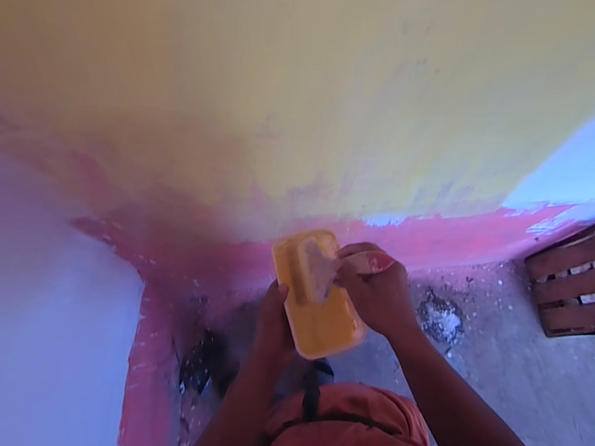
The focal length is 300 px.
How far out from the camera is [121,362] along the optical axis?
0.88m

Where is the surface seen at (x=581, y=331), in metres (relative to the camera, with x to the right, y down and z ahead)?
(1.111, 0.427, 1.177)

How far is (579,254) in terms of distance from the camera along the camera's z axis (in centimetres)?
116.6

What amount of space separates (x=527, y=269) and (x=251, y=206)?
1.38 m

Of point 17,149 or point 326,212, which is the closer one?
point 17,149

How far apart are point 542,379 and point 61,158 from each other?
178.5cm

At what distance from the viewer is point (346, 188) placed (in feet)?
2.29

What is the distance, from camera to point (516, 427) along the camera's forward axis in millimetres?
1195

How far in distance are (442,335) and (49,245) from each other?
1420mm

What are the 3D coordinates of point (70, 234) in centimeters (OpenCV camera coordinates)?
(-50.5, 2.6, 66.7)

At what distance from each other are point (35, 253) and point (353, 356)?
3.625 ft

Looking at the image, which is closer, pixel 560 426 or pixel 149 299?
pixel 149 299

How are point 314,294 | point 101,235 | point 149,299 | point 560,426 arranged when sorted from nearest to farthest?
point 314,294
point 101,235
point 149,299
point 560,426

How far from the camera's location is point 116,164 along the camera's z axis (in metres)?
0.54

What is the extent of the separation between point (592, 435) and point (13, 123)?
199.2cm

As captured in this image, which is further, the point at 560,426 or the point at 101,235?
the point at 560,426

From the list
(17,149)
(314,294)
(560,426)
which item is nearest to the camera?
(314,294)

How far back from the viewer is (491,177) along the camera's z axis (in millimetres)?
706

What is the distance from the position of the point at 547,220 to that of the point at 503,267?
1.448 feet

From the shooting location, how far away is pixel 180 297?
121.3cm

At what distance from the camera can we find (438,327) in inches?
52.66

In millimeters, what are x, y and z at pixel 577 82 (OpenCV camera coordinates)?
(447, -224, 479)

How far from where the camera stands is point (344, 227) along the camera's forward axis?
912 millimetres
